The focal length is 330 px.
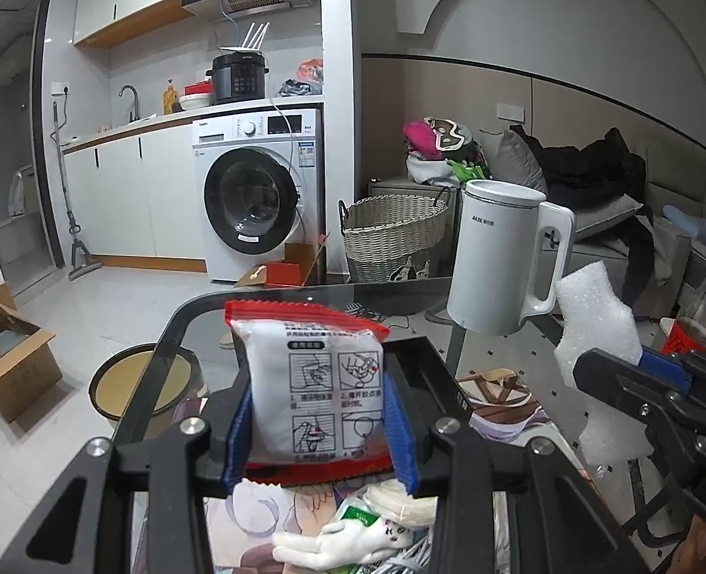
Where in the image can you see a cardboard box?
(2,350)

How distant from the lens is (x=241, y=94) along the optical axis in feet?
4.223

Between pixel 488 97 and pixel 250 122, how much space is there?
136.3 cm

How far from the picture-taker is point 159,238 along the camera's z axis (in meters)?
1.658

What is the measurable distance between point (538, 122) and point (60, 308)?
3.010m

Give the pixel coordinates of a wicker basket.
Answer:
(393, 238)

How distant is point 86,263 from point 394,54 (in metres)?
2.424

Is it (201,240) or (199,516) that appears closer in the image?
(199,516)

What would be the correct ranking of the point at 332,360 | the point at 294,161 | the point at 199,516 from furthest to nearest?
the point at 294,161 → the point at 332,360 → the point at 199,516

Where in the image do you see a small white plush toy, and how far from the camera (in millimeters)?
[339, 543], 189 millimeters

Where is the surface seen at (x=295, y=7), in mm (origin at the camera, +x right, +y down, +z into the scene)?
(-300, -1711, 1449)

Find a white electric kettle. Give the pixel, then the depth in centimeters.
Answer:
(505,254), 44.0 centimeters

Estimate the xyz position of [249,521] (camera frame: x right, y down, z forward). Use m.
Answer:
(-0.084, 0.207, 0.224)

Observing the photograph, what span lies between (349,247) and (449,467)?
3.897 ft

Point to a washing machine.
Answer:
(258, 195)

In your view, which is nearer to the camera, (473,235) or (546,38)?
(473,235)

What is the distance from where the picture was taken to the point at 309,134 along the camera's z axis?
49.70 inches

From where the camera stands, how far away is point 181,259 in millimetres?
1702

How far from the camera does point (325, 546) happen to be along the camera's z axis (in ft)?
0.613

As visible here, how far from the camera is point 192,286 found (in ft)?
5.230

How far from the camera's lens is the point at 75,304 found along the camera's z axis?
4.400 feet

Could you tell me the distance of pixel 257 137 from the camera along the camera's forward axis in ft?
4.162
